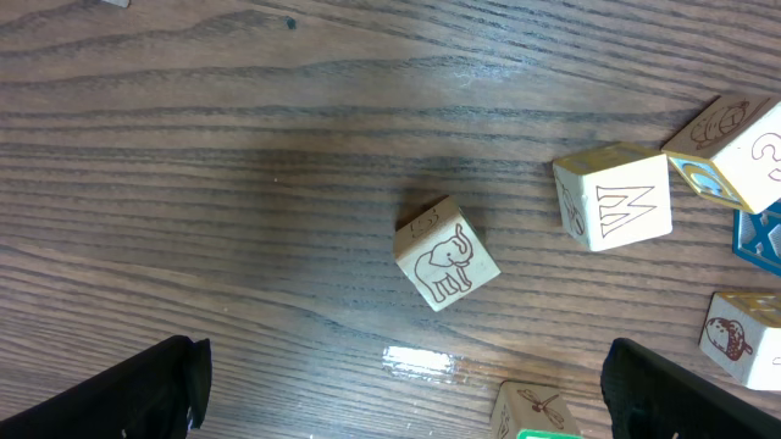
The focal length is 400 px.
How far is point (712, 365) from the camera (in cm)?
19.8
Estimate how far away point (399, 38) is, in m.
0.15
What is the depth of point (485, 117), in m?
0.16
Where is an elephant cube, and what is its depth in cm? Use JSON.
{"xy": [446, 254], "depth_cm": 14.8}
